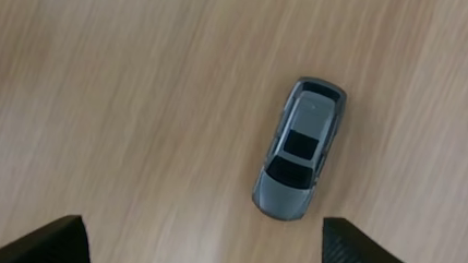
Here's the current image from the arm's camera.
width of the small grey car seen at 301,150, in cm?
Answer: 2.5cm
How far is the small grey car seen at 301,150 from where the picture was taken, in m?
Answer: 0.192m
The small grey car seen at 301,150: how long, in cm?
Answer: 6.9cm
